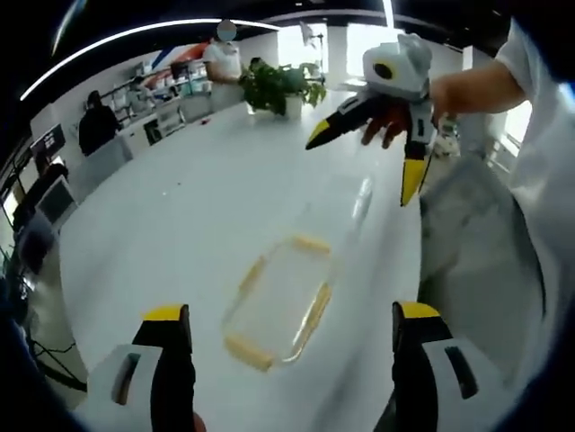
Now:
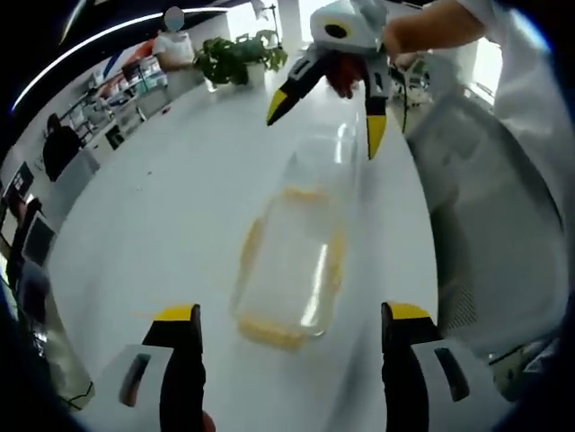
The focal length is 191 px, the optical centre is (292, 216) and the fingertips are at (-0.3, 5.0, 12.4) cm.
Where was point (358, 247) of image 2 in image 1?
[343, 301]
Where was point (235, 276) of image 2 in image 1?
[232, 299]
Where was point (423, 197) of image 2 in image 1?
[419, 262]
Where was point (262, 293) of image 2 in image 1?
[252, 320]
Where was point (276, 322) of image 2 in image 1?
[257, 344]
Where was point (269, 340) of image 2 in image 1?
[247, 358]
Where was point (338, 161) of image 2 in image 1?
[351, 215]
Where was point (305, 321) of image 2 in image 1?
[282, 349]
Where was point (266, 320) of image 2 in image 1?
[249, 342]
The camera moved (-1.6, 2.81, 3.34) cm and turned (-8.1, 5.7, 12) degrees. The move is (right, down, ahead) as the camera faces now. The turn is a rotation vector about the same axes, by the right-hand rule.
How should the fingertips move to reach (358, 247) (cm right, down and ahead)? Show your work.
Same point in image 1: (343, 301)
Lens distortion: too large to triangulate
Depth ≈ 21.9 cm
Right of the camera ≈ 7.9 cm
Down from the camera ≈ 3.8 cm
From the fingertips = (right, down, depth) − fingertips = (7.9, 3.8, 21.9) − (-0.3, 5.0, 12.4) = (8.2, -1.2, 9.5) cm
Between the fingers? no
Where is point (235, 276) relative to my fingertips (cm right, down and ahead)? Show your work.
Same point in image 1: (232, 299)
Lens distortion: small
Without the rotation = (232, 299) rotated by (8.1, -5.7, -12) degrees = (230, 283)
Disparity in y = 283 − 276 = 7 px, too small to triangulate
Depth ≈ 21.1 cm
Right of the camera ≈ -6.7 cm
Down from the camera ≈ 7.1 cm
From the fingertips = (right, down, depth) − fingertips = (-6.7, 7.1, 21.1) − (-0.3, 5.0, 12.4) = (-6.4, 2.1, 8.7) cm
Between the fingers? no
